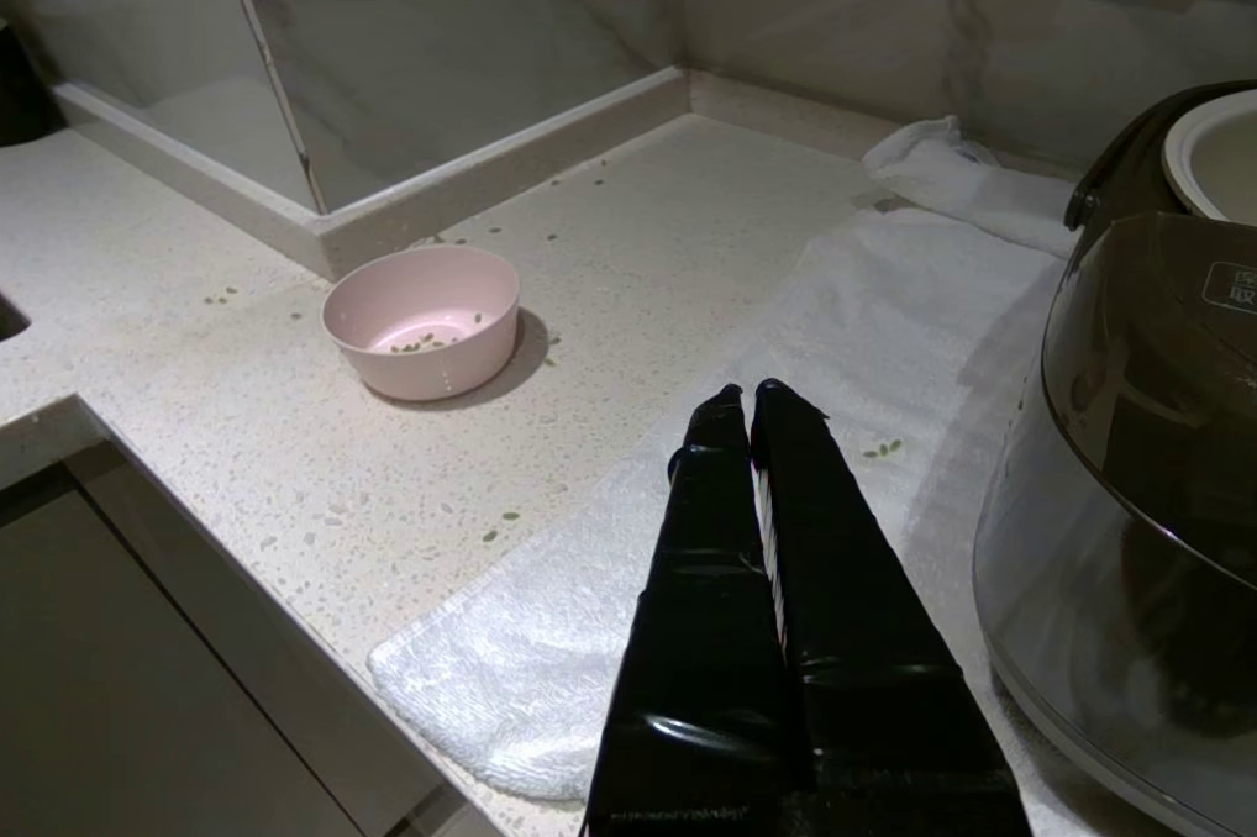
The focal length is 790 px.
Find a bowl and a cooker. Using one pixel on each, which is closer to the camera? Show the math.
Bowl: pixel (421, 320), depth ≈ 53.6 cm
Cooker: pixel (1246, 493), depth ≈ 17.4 cm
Comparison: 17.4 < 53.6
Closer to the camera: cooker
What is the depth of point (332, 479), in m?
0.437
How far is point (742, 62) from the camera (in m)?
0.757
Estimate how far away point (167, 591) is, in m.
0.622
